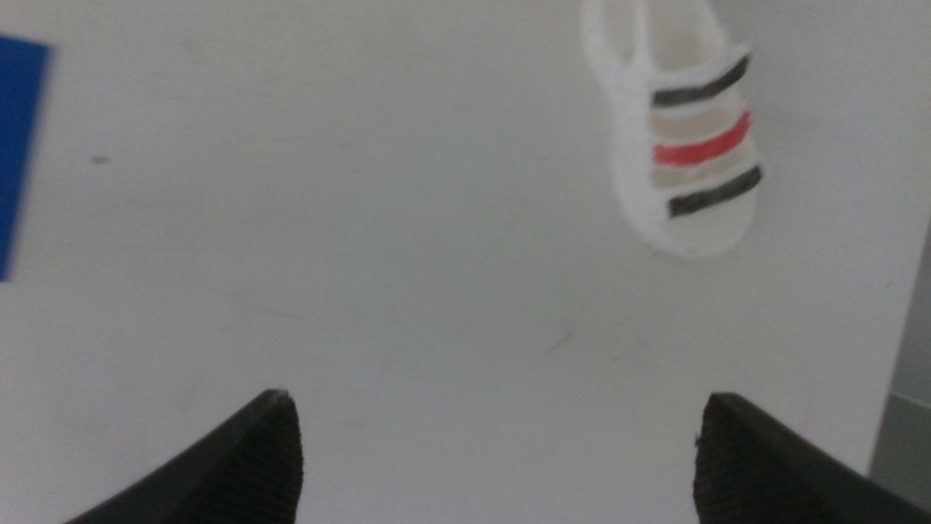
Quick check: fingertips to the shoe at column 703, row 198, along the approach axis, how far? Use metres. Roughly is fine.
Roughly 0.16 m.
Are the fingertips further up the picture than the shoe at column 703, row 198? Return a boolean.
False.
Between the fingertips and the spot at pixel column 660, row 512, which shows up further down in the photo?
The spot at pixel column 660, row 512.
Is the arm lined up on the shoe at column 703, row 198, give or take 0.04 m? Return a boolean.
False
